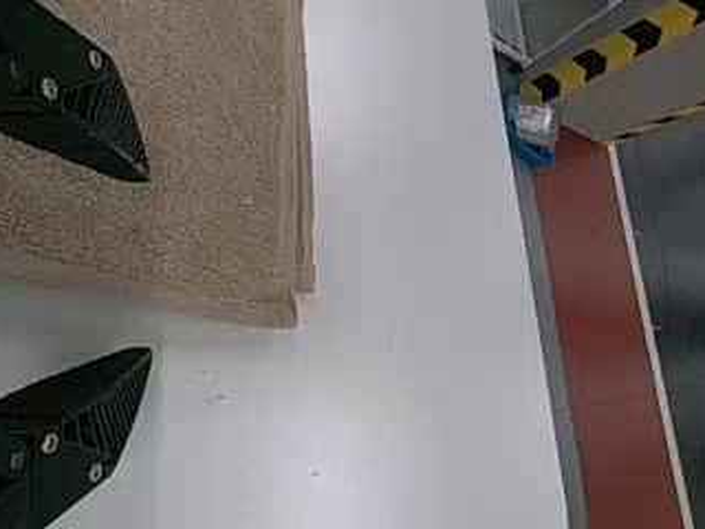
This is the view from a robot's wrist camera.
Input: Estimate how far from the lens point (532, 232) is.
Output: The depth is 204.2 centimeters.
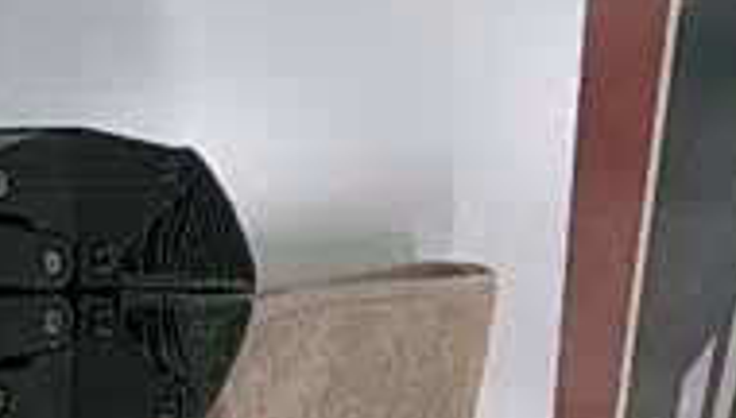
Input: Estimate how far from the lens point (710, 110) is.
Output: The depth is 351.3 centimeters.
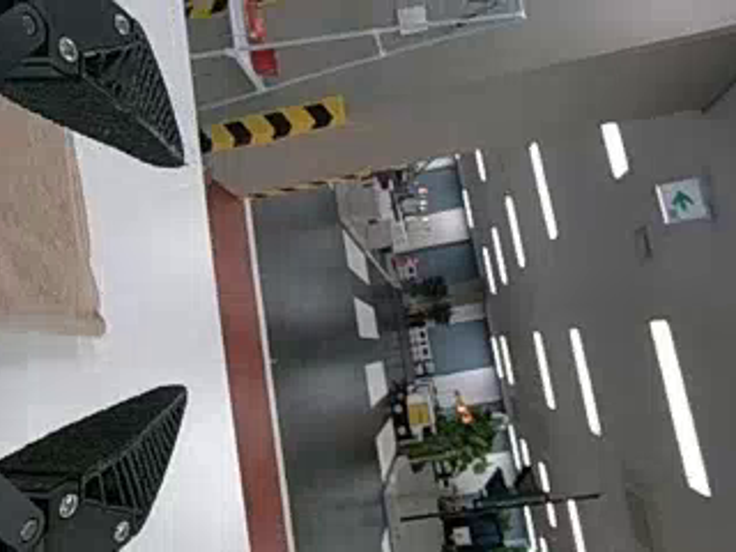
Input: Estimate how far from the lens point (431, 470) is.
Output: The depth is 942.4 centimeters.
